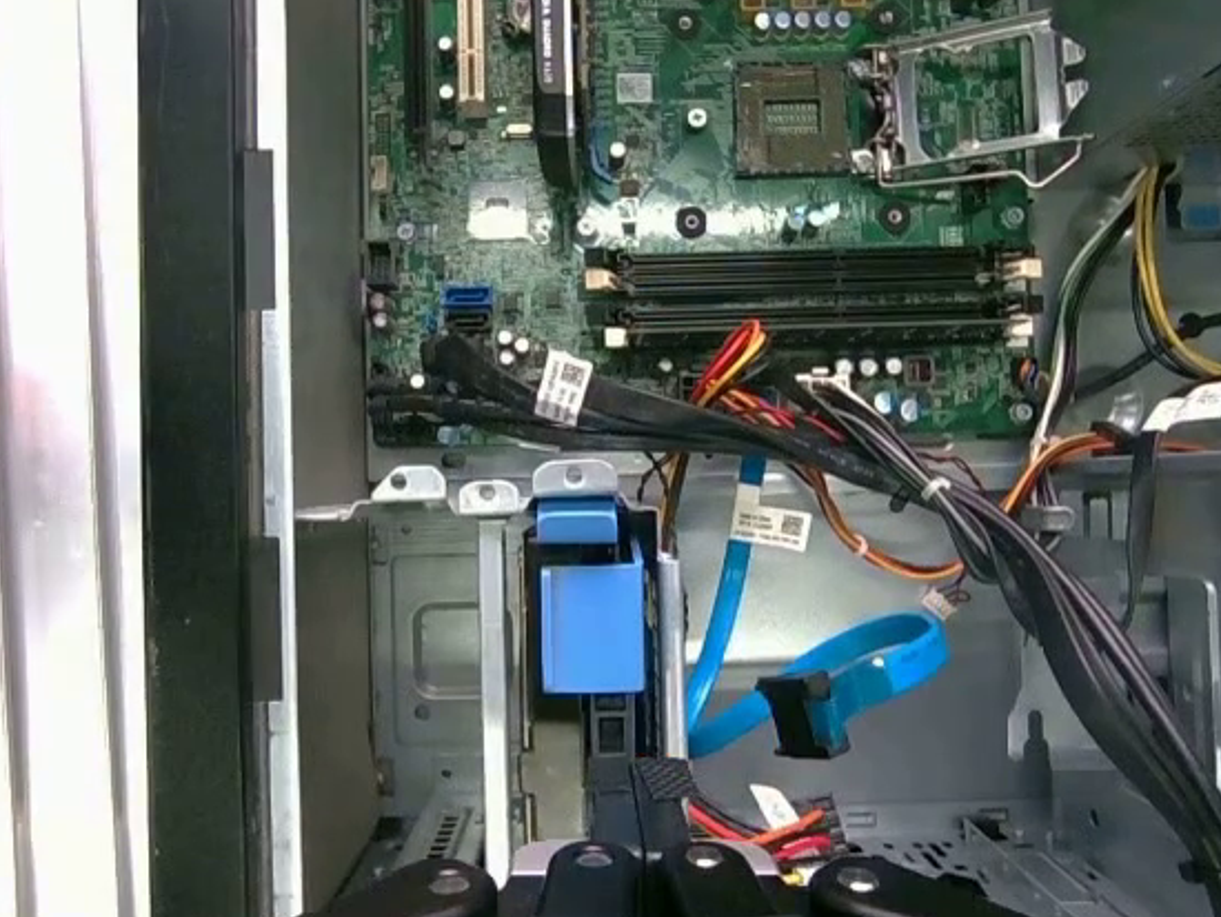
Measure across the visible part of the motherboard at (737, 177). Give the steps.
Physical size ≈ 24.1 cm
Endpoints: (369, 177), (1026, 177)
Apparent size = 1026 − 369 = 657 px
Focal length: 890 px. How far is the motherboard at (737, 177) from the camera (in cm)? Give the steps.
Depth = focal length × physical size / apparent size = 890 × 24.1 / 657 = 32.6 cm
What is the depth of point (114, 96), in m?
0.347
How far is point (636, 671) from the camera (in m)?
0.182
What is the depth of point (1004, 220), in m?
0.323
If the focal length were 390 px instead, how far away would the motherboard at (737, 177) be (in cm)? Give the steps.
Depth = focal length × physical size / apparent size = 390 × 24.1 / 657 = 14.3 cm
